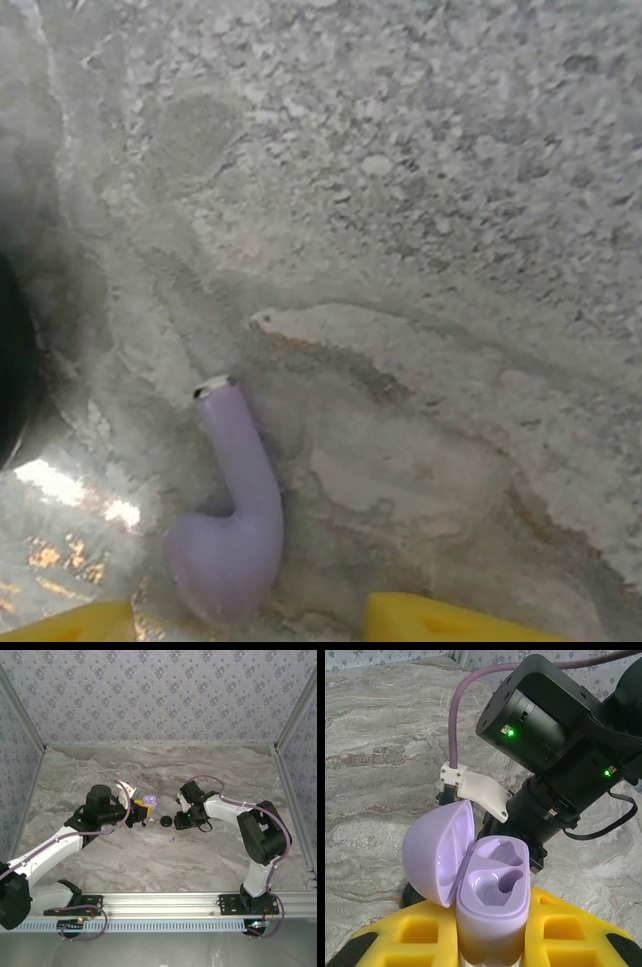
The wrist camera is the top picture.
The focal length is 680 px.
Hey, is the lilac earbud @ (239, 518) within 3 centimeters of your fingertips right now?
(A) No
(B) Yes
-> (B)
